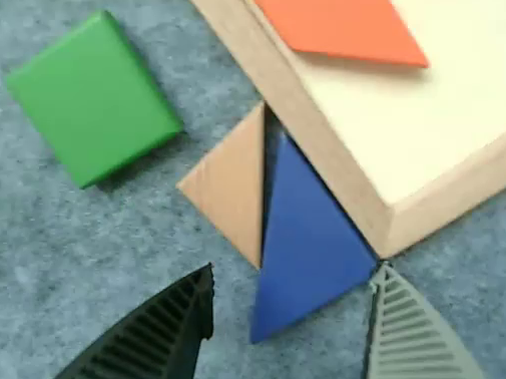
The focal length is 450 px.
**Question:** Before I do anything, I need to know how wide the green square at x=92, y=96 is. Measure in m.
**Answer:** 0.035 m

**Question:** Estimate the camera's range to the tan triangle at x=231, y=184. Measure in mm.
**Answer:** 126 mm

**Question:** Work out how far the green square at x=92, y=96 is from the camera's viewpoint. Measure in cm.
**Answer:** 12.1 cm

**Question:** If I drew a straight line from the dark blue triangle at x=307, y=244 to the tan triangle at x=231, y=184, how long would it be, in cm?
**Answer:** 2.7 cm

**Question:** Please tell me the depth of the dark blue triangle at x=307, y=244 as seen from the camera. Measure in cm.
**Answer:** 12.9 cm

